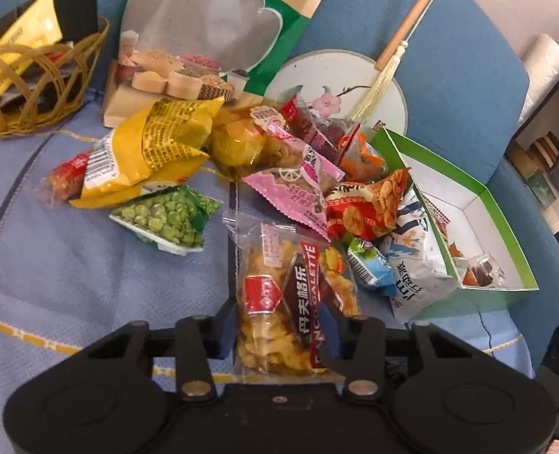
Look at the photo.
<question>Which is the closer of the two, the white-blue bag at (416, 260) or the green box at (500, 214)?
A. the green box
B. the white-blue bag</question>
<answer>B</answer>
<question>What distance separates the round fan at (348, 78) from the camera?
A. 52.7cm
B. 27.0cm</question>
<answer>B</answer>
<question>Is the green pea packet at (166, 218) more than 7cm from where the picture was taken?
A. Yes
B. No</question>
<answer>A</answer>
